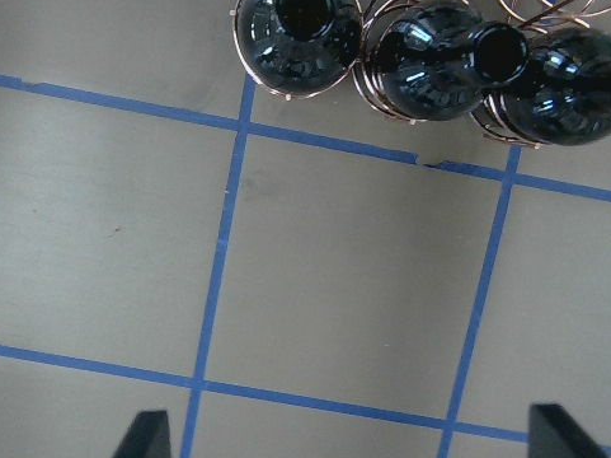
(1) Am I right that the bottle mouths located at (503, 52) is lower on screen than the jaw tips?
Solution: Nope.
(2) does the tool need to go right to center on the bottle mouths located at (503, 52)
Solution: Yep.
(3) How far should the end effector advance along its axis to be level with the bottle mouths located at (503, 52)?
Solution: The bottle mouths located at (503, 52) is 108 millimetres ahead.
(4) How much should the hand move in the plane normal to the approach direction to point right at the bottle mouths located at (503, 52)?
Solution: The sideways and vertical offset from the gripper's axis to the bottle mouths located at (503, 52) is 76 millimetres right and 115 millimetres up.
